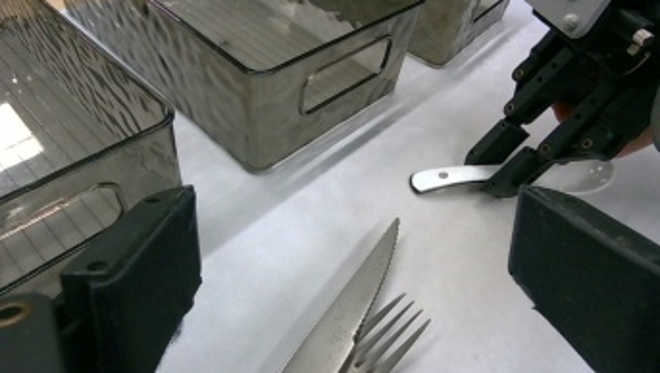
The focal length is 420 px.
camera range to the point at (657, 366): 0.067 metres
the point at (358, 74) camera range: 0.337 metres
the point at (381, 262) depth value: 0.213 metres
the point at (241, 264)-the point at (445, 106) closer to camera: the point at (241, 264)
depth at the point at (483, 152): 0.272 metres
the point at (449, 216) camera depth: 0.260 metres
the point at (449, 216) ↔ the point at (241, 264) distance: 0.129 metres
